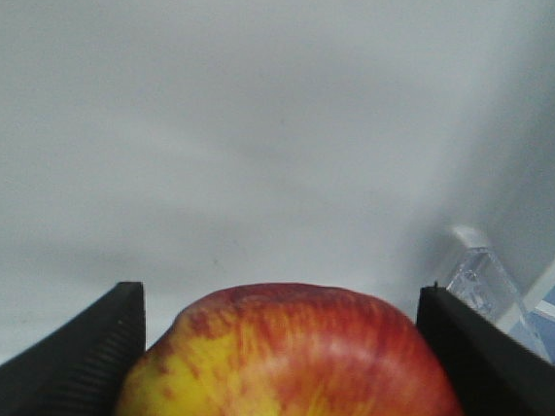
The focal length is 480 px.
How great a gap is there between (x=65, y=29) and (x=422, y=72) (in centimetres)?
12.1

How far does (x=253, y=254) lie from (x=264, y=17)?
0.325 feet

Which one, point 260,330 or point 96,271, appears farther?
point 96,271

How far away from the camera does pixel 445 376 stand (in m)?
0.099

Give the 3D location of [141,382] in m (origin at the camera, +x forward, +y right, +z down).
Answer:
(0.089, -0.025, 0.032)

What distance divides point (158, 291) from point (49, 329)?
0.131 meters

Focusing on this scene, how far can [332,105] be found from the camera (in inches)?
7.03

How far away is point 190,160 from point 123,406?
104 mm

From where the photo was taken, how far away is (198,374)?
84 millimetres

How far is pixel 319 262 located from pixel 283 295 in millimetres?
126

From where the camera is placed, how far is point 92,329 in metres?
0.093

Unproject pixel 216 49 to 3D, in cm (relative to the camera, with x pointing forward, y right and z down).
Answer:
(15.9, -2.0, -5.2)

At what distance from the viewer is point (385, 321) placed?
3.72 inches

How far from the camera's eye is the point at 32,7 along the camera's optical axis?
0.455 feet

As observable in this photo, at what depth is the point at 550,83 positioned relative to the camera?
184mm

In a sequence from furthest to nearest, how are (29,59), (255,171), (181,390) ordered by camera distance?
(255,171)
(29,59)
(181,390)

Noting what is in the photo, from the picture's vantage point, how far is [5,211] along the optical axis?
17.0cm

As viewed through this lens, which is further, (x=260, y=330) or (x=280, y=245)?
(x=280, y=245)

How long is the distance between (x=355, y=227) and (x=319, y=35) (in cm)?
8.7

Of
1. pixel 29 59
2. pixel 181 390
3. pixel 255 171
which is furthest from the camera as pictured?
pixel 255 171

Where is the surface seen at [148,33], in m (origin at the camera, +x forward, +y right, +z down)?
(0.151, -0.040, -0.055)

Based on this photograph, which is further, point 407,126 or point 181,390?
point 407,126

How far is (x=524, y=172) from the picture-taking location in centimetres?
20.8
